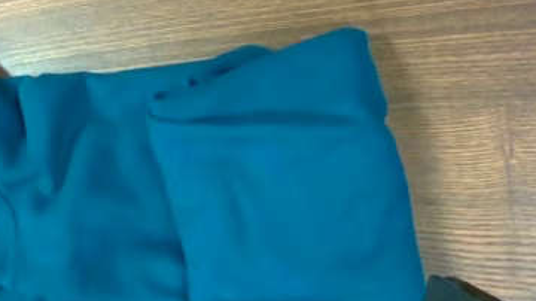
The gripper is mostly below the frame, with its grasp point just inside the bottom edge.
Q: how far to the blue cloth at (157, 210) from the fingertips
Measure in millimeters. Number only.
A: 217
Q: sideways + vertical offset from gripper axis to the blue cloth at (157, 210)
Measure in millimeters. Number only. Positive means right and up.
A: -29, -110
